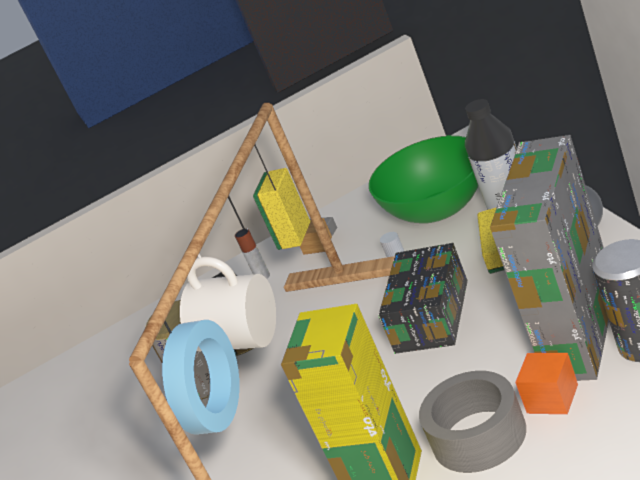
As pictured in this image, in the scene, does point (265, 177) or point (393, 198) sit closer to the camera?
point (265, 177)

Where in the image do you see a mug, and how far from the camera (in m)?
(231, 304), 1.294 m

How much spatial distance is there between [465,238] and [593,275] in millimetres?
304

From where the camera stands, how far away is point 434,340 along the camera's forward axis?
1448 millimetres

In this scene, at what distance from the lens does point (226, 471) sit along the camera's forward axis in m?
1.409

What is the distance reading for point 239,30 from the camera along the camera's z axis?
15.322 feet

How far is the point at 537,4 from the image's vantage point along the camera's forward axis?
405.3cm

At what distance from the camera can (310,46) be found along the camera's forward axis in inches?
165.56

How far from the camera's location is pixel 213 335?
4.101 ft

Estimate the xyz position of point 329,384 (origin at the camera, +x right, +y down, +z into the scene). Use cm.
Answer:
(0.9, 13.9, 117.9)

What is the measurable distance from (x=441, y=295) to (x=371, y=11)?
9.643ft

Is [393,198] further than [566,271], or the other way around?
[393,198]

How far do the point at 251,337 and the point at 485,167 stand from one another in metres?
0.447

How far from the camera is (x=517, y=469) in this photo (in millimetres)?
1245

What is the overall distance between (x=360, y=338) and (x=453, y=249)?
1.103ft

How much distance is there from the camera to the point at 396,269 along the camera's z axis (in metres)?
1.508

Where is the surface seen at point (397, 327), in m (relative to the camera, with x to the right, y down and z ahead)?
(0.091, 0.103, 1.448)

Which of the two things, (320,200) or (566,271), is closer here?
(566,271)
